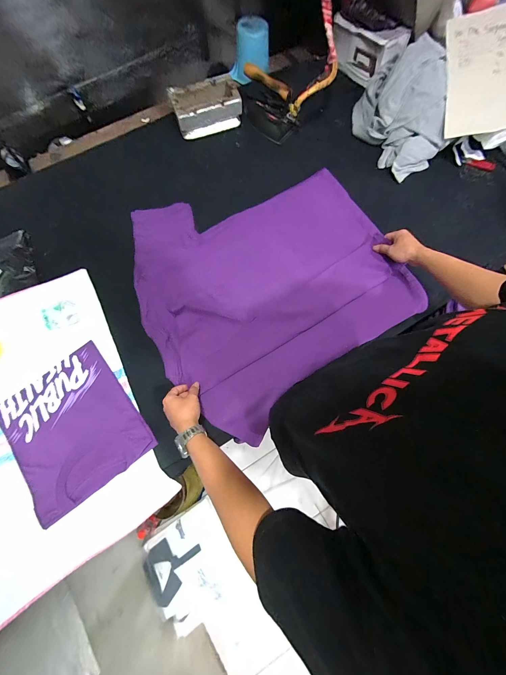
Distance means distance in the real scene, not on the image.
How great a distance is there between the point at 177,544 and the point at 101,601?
29.6 centimetres

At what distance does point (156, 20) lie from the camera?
2.952 ft

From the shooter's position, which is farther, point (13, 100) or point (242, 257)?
point (13, 100)

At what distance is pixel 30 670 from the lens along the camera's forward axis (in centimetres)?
55.4

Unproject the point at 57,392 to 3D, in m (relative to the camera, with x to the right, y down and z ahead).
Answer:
(-0.488, 0.138, 0.590)

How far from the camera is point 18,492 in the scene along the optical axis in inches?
24.42

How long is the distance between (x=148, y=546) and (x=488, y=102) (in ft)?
6.500

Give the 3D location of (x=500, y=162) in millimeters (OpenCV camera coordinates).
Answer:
(778, -551, 770)

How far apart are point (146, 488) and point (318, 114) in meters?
1.268

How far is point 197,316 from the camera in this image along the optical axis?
65.4cm

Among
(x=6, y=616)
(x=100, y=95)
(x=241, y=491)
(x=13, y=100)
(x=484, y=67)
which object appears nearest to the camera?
(x=241, y=491)

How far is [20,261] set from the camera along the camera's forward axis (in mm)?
675

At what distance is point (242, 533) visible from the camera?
1.097ft

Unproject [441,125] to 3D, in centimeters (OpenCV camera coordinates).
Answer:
(55.4, -62.5, 72.0)

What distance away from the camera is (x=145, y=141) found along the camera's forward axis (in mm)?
814

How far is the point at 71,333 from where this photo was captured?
25.06 inches

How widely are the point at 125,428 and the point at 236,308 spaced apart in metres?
0.409

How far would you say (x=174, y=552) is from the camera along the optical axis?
99.7cm

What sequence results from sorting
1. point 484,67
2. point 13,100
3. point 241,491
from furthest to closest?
point 13,100 > point 484,67 > point 241,491

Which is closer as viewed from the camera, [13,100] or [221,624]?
[13,100]

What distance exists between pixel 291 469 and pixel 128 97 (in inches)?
61.65

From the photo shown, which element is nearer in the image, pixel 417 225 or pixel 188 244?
pixel 188 244

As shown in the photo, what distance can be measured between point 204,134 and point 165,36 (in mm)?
543
